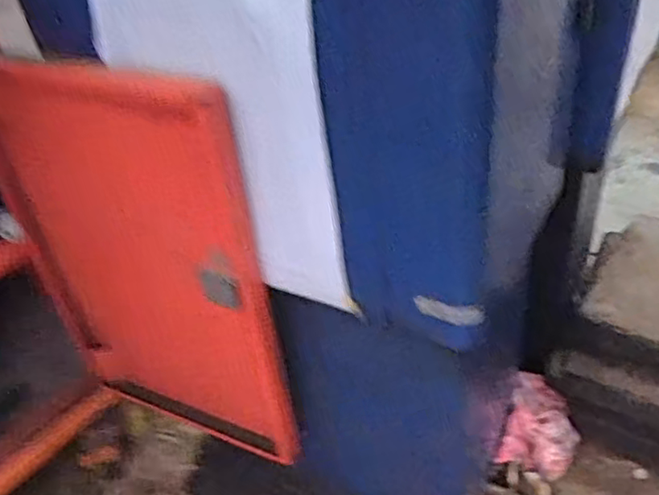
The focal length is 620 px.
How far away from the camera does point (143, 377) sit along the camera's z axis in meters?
0.83

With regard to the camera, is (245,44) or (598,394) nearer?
(245,44)

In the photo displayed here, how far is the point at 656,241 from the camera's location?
35.88 inches

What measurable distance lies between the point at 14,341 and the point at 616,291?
0.85 metres

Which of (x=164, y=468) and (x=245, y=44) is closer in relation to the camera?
(x=245, y=44)

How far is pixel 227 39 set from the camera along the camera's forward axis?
0.43 m

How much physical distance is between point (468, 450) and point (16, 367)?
654 mm

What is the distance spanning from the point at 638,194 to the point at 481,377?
0.73m

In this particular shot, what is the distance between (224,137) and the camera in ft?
1.67

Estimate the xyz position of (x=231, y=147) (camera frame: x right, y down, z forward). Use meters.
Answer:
(-0.082, -0.084, 0.516)

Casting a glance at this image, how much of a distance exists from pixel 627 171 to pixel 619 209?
0.18 meters

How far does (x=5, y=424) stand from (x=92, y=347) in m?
0.18

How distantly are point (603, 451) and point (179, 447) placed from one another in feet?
2.05

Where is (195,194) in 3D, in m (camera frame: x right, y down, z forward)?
(-0.117, -0.047, 0.542)

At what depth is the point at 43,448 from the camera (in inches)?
32.26

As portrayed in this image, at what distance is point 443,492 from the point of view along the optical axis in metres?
0.86

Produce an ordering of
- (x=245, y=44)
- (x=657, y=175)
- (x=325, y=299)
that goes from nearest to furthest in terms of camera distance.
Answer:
(x=245, y=44) → (x=325, y=299) → (x=657, y=175)

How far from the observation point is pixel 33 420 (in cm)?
88.6

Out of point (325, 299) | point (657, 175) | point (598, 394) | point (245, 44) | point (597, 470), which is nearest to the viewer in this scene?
point (245, 44)

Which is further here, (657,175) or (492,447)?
(657,175)

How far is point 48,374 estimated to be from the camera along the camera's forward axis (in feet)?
3.01

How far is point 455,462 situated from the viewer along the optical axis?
34.11 inches

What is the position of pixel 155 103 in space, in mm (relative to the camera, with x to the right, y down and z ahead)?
(-138, -114, 489)
